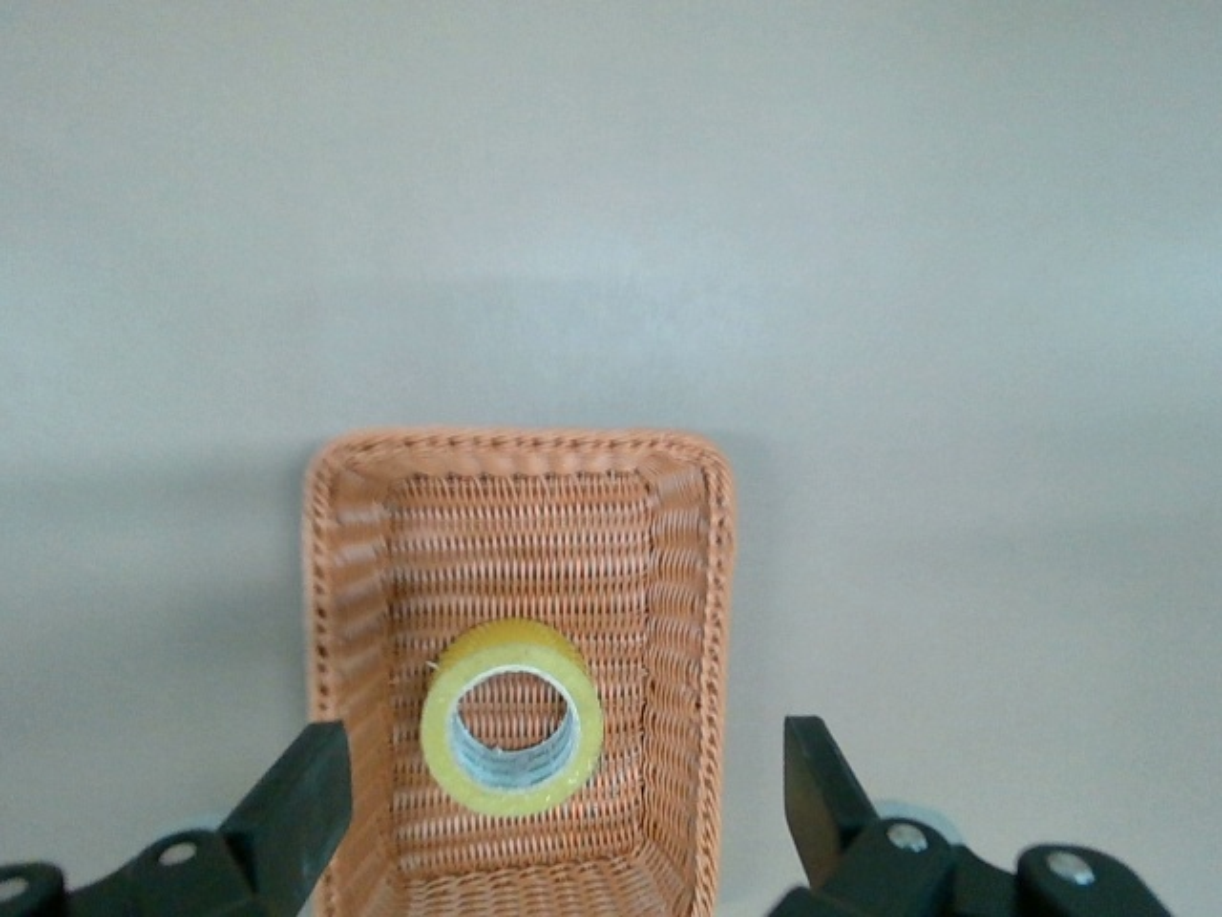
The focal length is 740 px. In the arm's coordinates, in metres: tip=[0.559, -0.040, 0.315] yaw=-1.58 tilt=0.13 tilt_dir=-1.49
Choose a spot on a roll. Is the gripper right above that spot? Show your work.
Roll: at (514, 715)
Going straight down, the gripper lands at: (532, 507)
Offset right in the image ≈ -0.015 m
Offset up in the image ≈ -0.138 m
Image right, in the arm's axes = (cos(yaw), sin(yaw)) = (cos(-1.58), sin(-1.58)) = (-0.009, -1.000)
Image up, in the arm's axes = (-sin(yaw), cos(yaw)) = (1.000, -0.009)
Move = offset right × image right + offset up × image up = -0.015 × (-0.009, -1.000) + (-0.138) × (1.000, -0.009) = (-0.138, 0.016) m
Goal = tip + move = (0.559, -0.040) + (-0.138, 0.016) = (0.421, -0.024) m
Distance to move = √((-0.138)² + 0.016²) = 0.139 m
Lined up (within 0.02 m)? 0.139 ≥ 0.02, so no
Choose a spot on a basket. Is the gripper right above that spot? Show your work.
Basket: at (363, 574)
Going straight down, the gripper lands at: (532, 507)
Offset right in the image ≈ -0.101 m
Offset up in the image ≈ -0.034 m
Image right, in the arm's axes = (cos(yaw), sin(yaw)) = (cos(-1.58), sin(-1.58)) = (-0.009, -1.000)
Image up, in the arm's axes = (-sin(yaw), cos(yaw)) = (1.000, -0.009)
Move = offset right × image right + offset up × image up = -0.101 × (-0.009, -1.000) + (-0.034) × (1.000, -0.009) = (-0.033, 0.101) m
Goal = tip + move = (0.559, -0.040) + (-0.033, 0.101) = (0.526, 0.061) m
Distance to move = √((-0.033)² + 0.101²) = 0.106 m
Lined up (within 0.02 m)? 0.106 ≥ 0.02, so no
